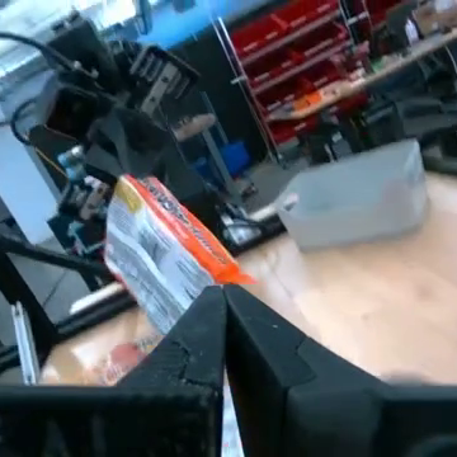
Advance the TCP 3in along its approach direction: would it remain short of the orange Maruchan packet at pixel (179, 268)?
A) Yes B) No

A

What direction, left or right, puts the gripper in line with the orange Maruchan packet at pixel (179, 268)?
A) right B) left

B

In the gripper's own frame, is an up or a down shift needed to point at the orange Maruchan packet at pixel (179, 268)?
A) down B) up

A

